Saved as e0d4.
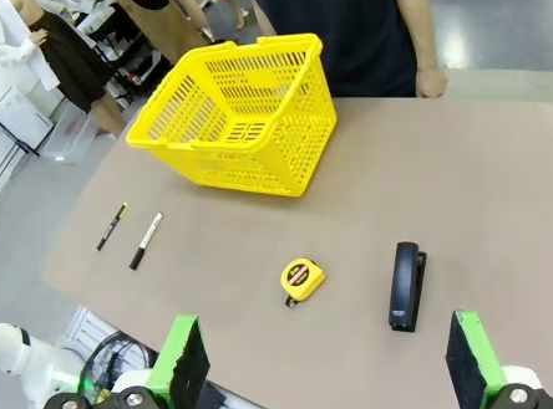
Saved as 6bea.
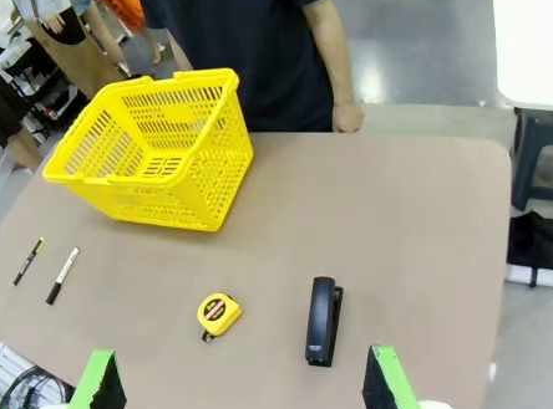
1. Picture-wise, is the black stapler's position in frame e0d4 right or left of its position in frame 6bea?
right
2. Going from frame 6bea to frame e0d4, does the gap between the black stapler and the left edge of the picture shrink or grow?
grow
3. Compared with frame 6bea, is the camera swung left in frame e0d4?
yes
